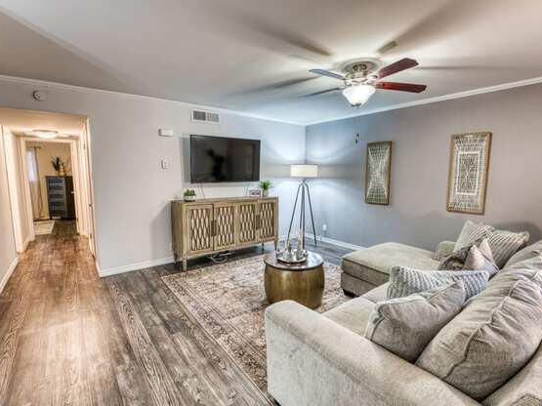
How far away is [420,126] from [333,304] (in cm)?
292

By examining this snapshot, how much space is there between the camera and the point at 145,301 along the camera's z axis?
3014 millimetres

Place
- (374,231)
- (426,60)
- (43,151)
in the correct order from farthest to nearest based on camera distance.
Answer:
(43,151) → (374,231) → (426,60)

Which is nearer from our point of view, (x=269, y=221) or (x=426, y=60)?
(x=426, y=60)

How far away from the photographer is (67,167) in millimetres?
8519

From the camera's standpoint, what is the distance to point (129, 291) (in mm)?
3247

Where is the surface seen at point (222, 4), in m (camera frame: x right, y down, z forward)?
(-0.31, -1.25, 1.73)

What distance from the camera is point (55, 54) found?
2.39 m

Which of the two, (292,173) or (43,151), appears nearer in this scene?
(292,173)

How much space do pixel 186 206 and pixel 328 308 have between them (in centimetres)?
231

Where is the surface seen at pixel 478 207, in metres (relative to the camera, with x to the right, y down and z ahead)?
(2.67, 0.06, 3.63)

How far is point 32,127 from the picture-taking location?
4.38 meters

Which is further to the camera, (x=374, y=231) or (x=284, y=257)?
(x=374, y=231)

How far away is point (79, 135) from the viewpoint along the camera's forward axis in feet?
16.9

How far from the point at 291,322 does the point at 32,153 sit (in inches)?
386

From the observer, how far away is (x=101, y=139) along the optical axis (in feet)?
11.6

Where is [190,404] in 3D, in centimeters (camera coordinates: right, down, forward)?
(-50, 125, 170)

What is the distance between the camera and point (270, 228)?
495cm

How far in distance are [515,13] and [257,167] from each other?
3.72 m

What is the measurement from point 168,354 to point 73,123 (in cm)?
367

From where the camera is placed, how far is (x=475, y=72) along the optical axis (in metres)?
2.91

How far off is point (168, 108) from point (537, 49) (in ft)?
13.5

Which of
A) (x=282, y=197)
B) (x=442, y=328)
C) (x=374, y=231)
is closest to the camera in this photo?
(x=442, y=328)
